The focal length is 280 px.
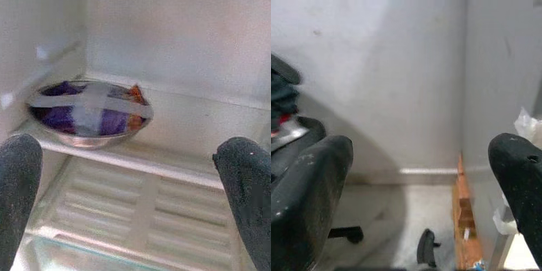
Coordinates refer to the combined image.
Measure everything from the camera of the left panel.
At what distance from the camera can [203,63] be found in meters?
0.471

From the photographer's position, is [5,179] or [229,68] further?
[229,68]

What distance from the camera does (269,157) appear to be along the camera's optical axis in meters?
0.086

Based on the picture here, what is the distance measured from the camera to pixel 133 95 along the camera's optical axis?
35.4 centimetres

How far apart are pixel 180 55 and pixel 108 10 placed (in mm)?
140

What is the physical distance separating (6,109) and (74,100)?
3.10 inches

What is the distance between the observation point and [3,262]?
6.8cm

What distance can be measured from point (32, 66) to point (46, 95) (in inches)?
1.56

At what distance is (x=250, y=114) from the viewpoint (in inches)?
19.64

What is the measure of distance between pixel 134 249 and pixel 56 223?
4.81 inches

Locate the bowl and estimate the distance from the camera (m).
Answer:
(88, 111), 0.317 m

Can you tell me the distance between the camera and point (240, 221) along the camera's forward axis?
92 mm

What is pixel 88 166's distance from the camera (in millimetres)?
518

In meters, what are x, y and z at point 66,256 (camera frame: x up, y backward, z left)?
(-0.183, -0.408, 0.104)

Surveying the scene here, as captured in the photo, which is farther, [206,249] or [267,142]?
[267,142]

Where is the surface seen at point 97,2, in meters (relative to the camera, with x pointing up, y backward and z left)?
(0.216, -0.449, 0.063)

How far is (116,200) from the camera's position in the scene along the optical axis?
18.13 inches

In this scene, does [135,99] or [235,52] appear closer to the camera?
[135,99]
